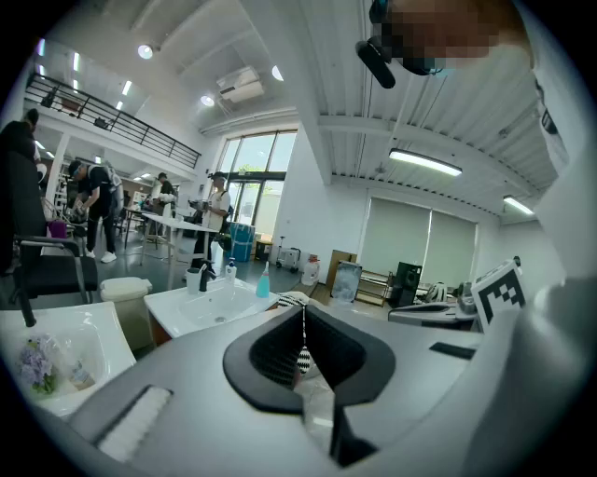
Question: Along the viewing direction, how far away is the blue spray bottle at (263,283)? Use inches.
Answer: ~31.0 inches

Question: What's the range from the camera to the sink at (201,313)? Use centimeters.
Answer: ~50.6 centimeters

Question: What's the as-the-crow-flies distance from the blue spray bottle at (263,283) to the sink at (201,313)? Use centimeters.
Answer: ~36.4 centimeters

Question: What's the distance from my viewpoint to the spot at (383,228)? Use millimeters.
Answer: ~3118 millimeters

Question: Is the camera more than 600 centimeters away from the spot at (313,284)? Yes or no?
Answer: No

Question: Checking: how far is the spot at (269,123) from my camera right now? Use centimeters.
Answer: ~407.8 centimeters

